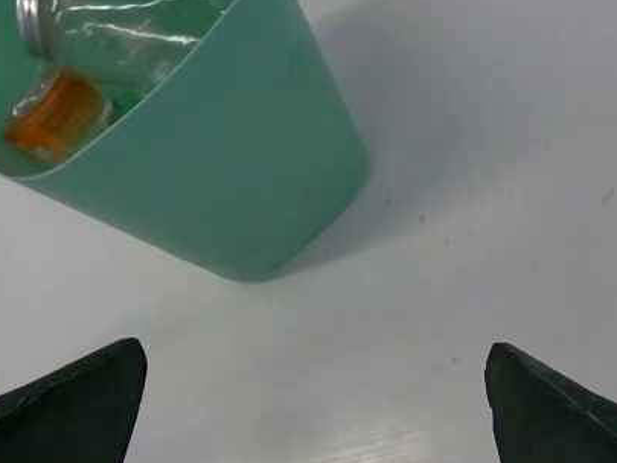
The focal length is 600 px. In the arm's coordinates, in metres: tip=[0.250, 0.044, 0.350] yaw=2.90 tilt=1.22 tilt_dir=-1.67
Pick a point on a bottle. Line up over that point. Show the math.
Bottle: pixel (63, 113)
Spot straight below the gripper: (486, 440)
Offset right in the picture ≈ -0.224 m
Offset up in the picture ≈ 0.193 m
Picture right, in the arm's axes = (cos(yaw), sin(yaw)) = (cos(2.90), sin(2.90)) = (-0.971, 0.239)
Picture up, in the arm's axes = (-sin(yaw), cos(yaw)) = (-0.239, -0.971)
Move = offset right × picture right + offset up × picture up = -0.224 × (-0.971, 0.239) + 0.193 × (-0.239, -0.971) = (0.171, -0.241) m
New position = tip + move = (0.250, 0.044) + (0.171, -0.241) = (0.421, -0.197) m
Distance to move = √(0.171² + (-0.241)²) = 0.296 m
Lined up before moving (within 0.02 m)? 0.296 ≥ 0.02, so no
